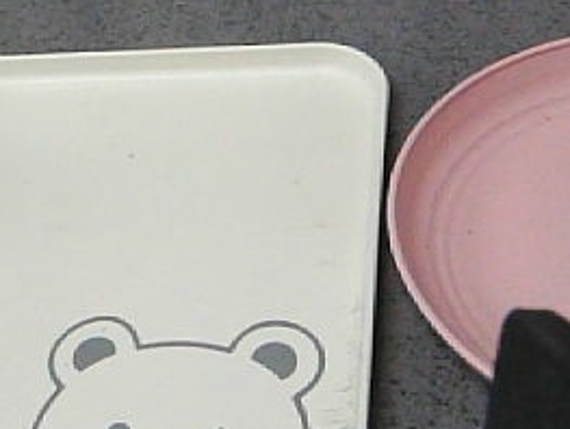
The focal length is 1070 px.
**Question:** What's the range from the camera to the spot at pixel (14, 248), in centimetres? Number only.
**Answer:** 45.5

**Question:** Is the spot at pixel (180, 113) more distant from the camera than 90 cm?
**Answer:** no

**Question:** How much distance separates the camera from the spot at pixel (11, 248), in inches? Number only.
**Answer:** 17.9

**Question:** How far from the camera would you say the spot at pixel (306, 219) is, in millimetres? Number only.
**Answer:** 441

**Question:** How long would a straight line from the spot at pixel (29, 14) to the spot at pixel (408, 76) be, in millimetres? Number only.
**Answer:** 224

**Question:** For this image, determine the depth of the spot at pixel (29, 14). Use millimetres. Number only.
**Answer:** 589

